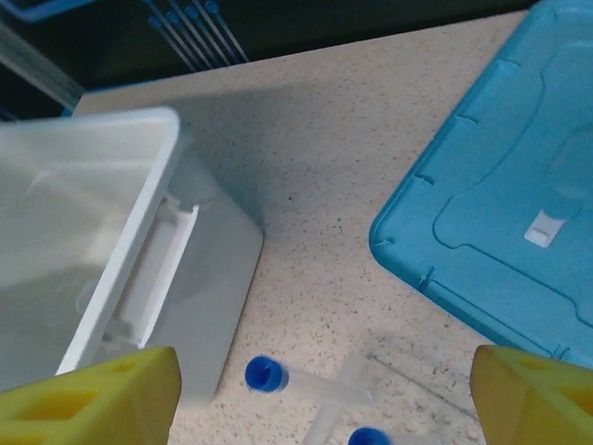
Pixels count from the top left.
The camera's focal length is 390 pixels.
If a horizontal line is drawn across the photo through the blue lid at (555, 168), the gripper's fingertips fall below it.
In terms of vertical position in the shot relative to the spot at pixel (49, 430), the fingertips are further up.
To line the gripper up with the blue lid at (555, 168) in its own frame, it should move 19.5cm to the right and 3.0cm down.
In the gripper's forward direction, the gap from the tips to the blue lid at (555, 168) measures 24.1cm.
